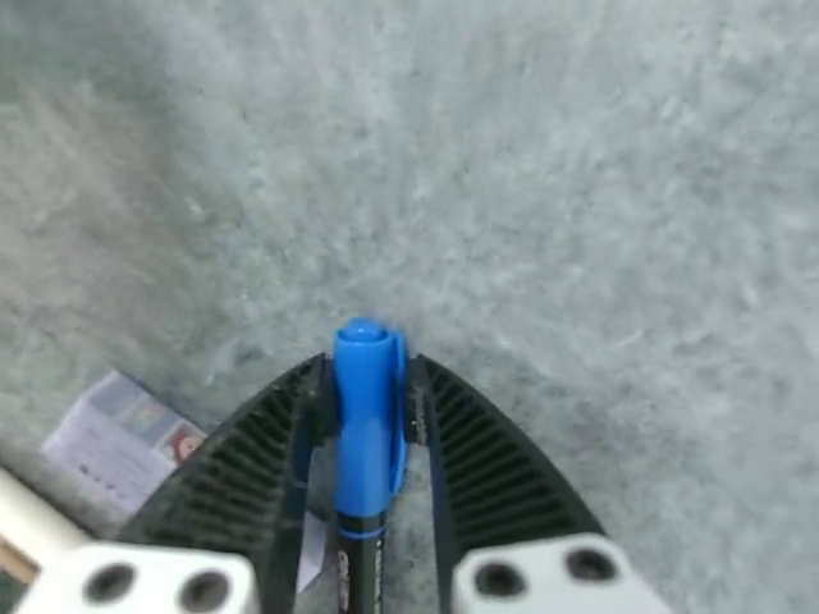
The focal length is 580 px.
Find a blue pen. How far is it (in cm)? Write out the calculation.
Pixel: (369, 415)
Edge pixels: (335, 466), (405, 465)
Size in the image = √((405 - 335)² + (466 - 465)²) = 70 px
Physical size ≈ 1.5 cm
Depth = focal length × physical size / size in the image = 580 × 1.5 / 70 = 12.4 cm
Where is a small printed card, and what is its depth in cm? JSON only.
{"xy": [122, 436], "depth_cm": 11.5}
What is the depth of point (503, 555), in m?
0.076
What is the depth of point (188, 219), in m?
0.116
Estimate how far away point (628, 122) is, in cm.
10.7
